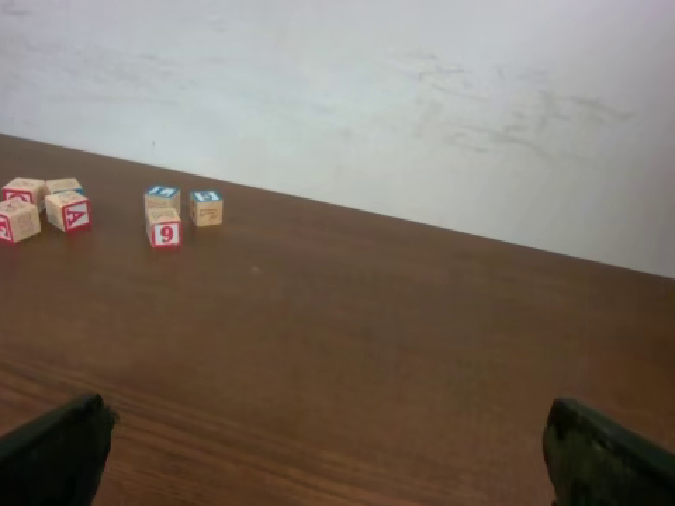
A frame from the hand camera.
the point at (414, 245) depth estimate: 57 cm
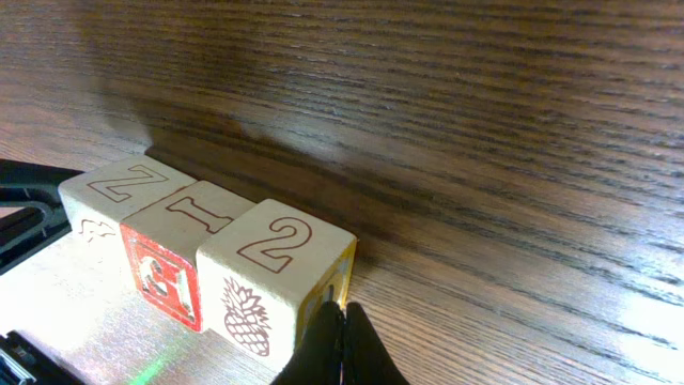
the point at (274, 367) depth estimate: 9 cm
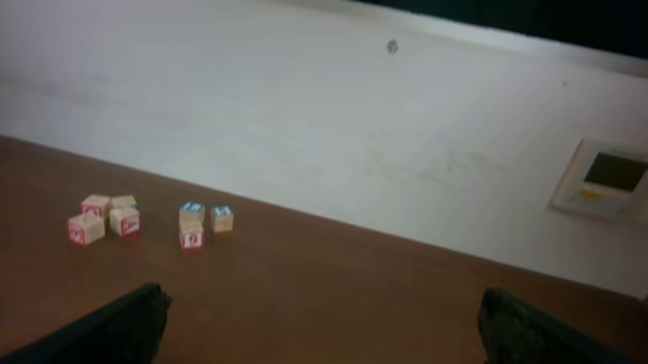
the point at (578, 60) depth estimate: 51 cm
